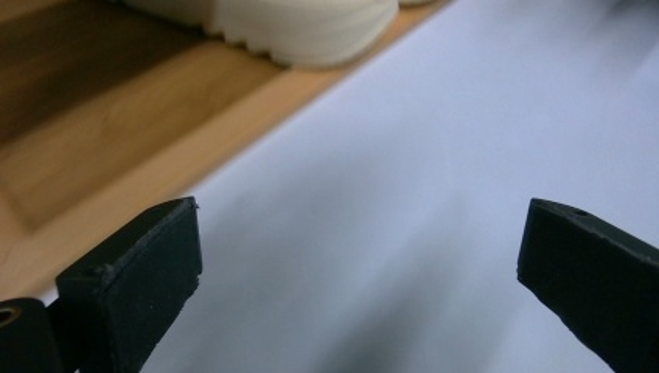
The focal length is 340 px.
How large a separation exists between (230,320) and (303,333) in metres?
0.03

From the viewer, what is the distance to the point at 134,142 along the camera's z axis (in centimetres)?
16.1

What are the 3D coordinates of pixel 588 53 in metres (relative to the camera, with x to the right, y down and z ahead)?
(0.176, -0.091, 0.228)

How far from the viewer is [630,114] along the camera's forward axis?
7.91 inches

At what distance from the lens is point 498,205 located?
164 millimetres

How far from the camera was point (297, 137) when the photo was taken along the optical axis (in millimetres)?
177

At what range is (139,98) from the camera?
0.18 m

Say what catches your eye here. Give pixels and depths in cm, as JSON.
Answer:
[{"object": "ribbed cream sole", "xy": [311, 30], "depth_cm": 17.9}]

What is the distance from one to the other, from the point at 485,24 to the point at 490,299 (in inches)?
7.64

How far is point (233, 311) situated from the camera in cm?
13.0

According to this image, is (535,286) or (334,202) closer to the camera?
(535,286)

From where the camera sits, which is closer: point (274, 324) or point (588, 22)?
point (274, 324)

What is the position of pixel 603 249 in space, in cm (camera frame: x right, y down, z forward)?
(5.6, 1.3, 6.8)

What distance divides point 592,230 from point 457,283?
8.0 cm

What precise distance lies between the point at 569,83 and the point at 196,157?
22.7 cm

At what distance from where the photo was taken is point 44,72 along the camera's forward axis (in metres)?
0.18

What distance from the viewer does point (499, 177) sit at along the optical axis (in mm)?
172

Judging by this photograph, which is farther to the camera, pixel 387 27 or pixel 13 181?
pixel 387 27
